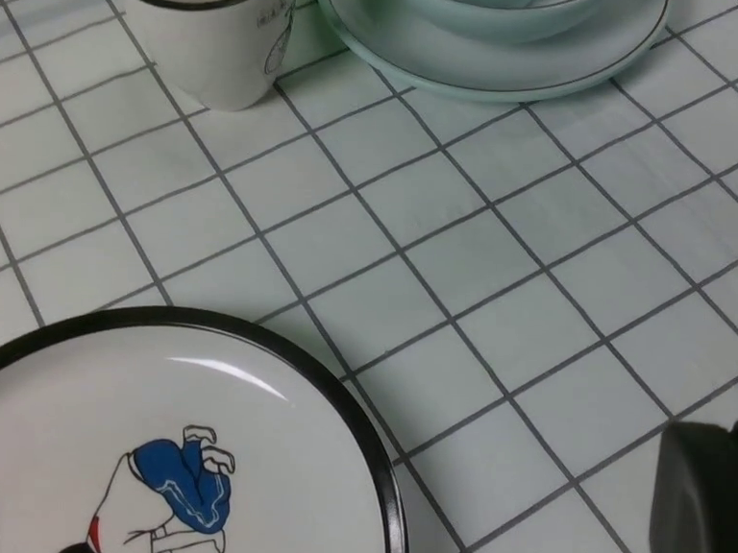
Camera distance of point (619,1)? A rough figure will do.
438 millimetres
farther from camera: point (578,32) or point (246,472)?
Point (578,32)
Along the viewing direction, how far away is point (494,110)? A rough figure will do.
416 millimetres
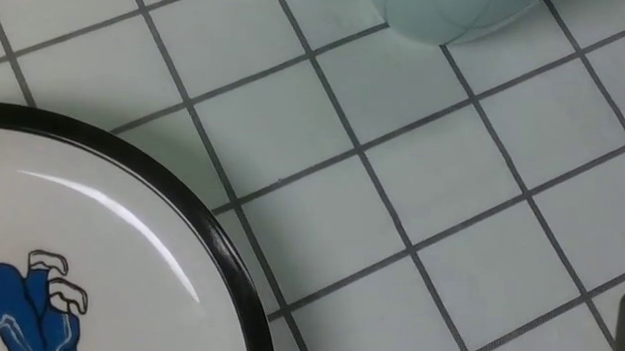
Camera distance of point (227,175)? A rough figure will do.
300 millimetres
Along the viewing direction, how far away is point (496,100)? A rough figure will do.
320 millimetres
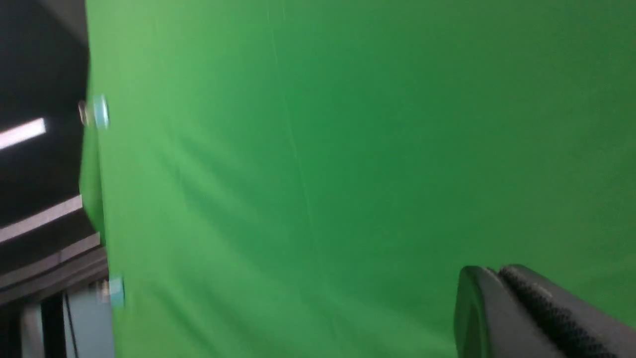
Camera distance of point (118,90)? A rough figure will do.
1109 millimetres
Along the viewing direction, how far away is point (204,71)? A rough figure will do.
989 millimetres
